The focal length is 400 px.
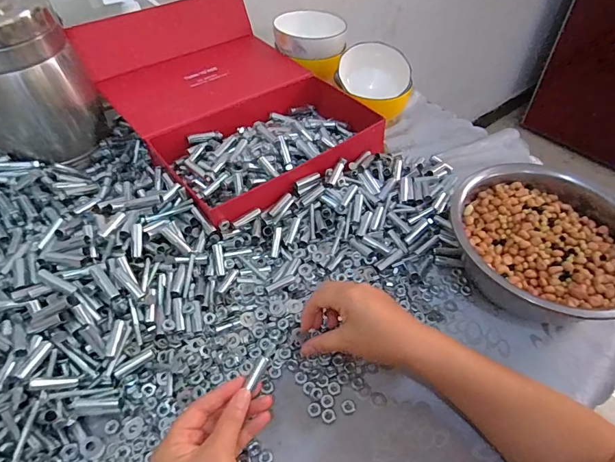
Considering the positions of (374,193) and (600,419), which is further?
(374,193)

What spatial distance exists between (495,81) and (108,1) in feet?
5.47

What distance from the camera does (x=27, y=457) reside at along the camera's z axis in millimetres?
363

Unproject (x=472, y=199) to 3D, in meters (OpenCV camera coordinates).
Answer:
(0.218, -0.041, 0.507)

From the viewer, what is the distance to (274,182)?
52.1 cm

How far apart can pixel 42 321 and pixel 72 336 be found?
35mm

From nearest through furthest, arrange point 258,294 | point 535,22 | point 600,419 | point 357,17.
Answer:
point 600,419 → point 258,294 → point 357,17 → point 535,22

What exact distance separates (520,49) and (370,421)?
1.88 meters

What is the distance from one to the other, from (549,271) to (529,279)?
0.94 inches

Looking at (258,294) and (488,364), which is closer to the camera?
(488,364)

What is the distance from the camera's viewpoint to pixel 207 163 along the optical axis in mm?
546

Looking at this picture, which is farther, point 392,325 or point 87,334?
point 87,334

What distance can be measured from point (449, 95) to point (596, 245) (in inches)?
61.31

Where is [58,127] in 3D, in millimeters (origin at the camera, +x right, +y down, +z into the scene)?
(-351, -145, 606)

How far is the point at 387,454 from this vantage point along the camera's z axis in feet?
1.17

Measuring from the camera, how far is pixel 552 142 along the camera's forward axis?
6.488 feet

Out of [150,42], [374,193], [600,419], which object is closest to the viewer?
[600,419]

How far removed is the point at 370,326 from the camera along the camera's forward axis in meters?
0.36

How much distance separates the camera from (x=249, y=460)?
355 mm

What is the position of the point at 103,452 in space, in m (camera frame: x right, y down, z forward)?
(-0.185, 0.203, 0.369)

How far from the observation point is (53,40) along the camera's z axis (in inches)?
21.98

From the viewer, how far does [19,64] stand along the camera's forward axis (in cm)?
54.6

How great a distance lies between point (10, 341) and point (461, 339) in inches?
18.02
